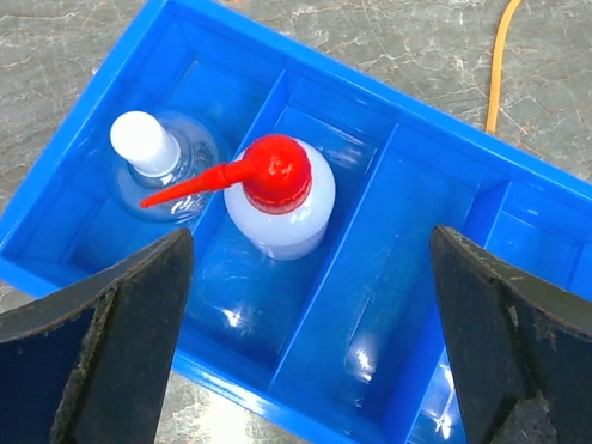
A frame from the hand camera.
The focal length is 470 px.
### If you set aside whichever of the flask at (160,156) and the rubber tube at (501,36) is farther from the camera, is the rubber tube at (501,36) what remains?
[A] no
[B] yes
[A]

### Trimming the picture strip by strip from its bottom, does the rubber tube at (501,36) survive longer than the flask at (160,156)?
[A] yes
[B] no
[A]

### From the camera's viewpoint, should the rubber tube at (501,36) be moved right or left to close the sideways gap to the squeeze bottle at (280,210)?
[A] left
[B] right
[A]

### In a photo editor, should I drag the flask at (160,156) left or right to bring it horizontally closer to the squeeze bottle at (280,210)?
[A] right
[B] left
[A]

### Which side of centre would the flask at (160,156) appear on in a copy of this photo wrongly mirrored left-to-right once, right or left?
[A] right
[B] left
[A]

### With scissors working up from the picture's bottom, which of the flask at (160,156) or the rubber tube at (501,36) do they reach first?
[A] the flask
[B] the rubber tube
[A]

